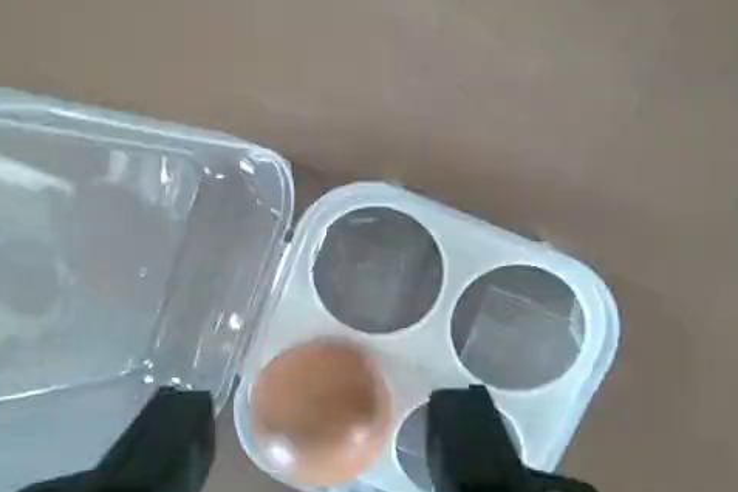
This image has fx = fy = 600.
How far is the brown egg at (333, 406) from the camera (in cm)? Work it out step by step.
Real size ≈ 4.2 cm
Endpoints: (257, 445), (383, 382)
Size in the image = √((383 − 257)² + (445 − 382)²) = 141 px
Depth = focal length × real size / size in the image = 600 × 4.2 / 141 = 17.9 cm
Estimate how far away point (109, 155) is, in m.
0.15
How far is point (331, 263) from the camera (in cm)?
19.6
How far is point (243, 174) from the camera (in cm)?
17.4
